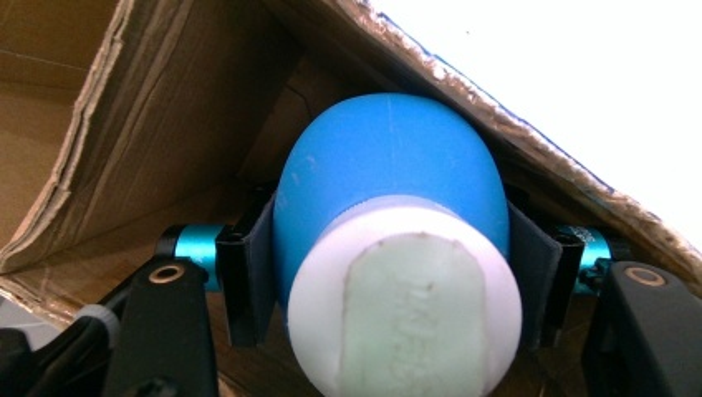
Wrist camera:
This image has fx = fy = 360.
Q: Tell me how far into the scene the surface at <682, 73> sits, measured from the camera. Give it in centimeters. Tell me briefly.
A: Maybe 21.5 centimeters.
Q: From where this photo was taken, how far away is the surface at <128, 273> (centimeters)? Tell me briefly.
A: About 10.8 centimeters from the camera.
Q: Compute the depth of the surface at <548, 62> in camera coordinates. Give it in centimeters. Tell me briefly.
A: About 21.9 centimeters.
